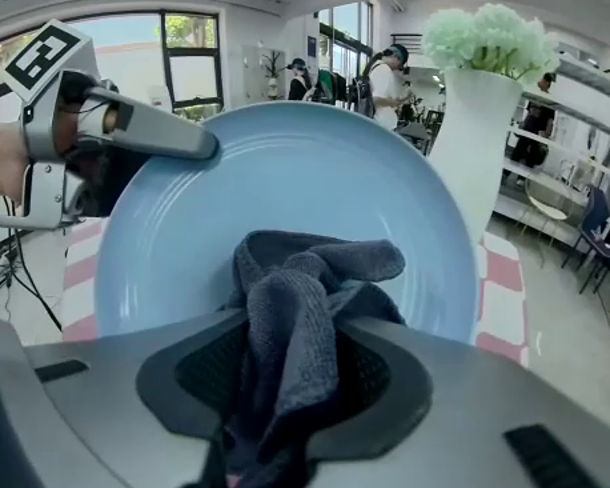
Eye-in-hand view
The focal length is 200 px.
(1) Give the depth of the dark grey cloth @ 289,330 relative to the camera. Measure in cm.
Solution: I'd say 9.3 cm.
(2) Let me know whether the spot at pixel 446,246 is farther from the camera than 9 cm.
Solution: yes
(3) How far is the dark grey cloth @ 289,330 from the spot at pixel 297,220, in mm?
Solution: Looks like 94 mm.
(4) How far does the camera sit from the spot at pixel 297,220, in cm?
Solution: Depth: 16.6 cm.
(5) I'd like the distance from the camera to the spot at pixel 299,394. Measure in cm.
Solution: The depth is 7.0 cm.
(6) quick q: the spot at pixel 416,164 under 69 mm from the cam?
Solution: no
